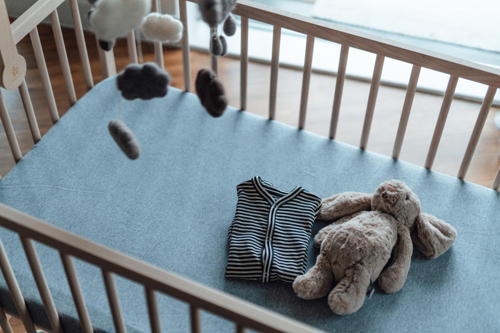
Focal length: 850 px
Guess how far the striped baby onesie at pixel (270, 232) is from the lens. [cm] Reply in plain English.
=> The striped baby onesie at pixel (270, 232) is at a depth of 166.8 cm.
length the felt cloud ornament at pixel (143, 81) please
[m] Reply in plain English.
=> End to end, the felt cloud ornament at pixel (143, 81) spans about 0.082 m.
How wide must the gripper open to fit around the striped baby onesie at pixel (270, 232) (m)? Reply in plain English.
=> To fit around the striped baby onesie at pixel (270, 232), the fingers should spread 0.156 m.
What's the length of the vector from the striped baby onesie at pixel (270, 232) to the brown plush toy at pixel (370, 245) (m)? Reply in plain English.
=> The direct distance between the striped baby onesie at pixel (270, 232) and the brown plush toy at pixel (370, 245) works out to 0.215 m.
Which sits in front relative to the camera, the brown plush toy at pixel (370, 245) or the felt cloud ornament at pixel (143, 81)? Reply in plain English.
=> In this photo, of the brown plush toy at pixel (370, 245) and the felt cloud ornament at pixel (143, 81), the one closer to the camera is the felt cloud ornament.
